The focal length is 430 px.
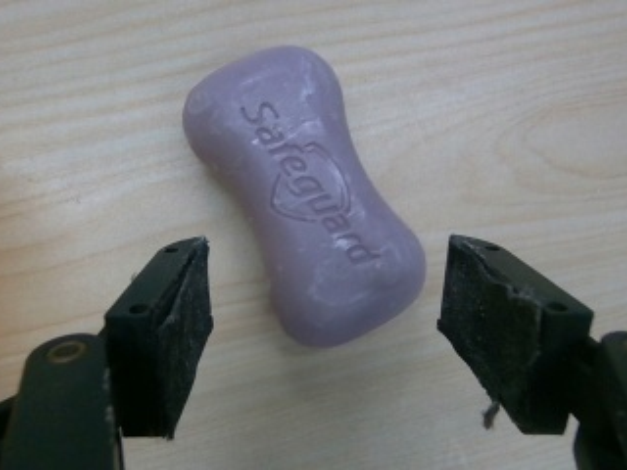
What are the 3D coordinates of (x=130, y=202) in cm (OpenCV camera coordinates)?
(-6.3, -1.1, 14.3)

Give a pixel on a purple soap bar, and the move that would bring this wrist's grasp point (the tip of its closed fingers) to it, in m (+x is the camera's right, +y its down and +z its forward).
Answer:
(304, 194), offset (-0.007, -0.019, 0.010)

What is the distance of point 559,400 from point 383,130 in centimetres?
10.8

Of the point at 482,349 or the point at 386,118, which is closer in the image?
the point at 482,349

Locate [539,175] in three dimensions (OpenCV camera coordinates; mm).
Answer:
(86, -23, 165)

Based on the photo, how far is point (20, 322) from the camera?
5.34 inches

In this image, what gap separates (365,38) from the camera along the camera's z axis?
15.9cm

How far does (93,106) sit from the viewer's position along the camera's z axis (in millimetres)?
143

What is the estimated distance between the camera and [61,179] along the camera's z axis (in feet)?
0.461

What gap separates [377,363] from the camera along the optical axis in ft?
0.499

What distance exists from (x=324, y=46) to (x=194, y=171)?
6.6 centimetres

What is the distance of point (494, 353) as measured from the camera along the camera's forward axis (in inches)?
3.33

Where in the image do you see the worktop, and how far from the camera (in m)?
[514, 118], 0.166 m

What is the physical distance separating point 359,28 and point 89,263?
0.129 meters

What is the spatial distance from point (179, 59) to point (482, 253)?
121 mm

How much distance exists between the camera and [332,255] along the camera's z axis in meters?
0.123

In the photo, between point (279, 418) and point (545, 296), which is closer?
point (545, 296)

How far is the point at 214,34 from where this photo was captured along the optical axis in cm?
15.1

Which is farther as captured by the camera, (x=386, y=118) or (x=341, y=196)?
(x=386, y=118)
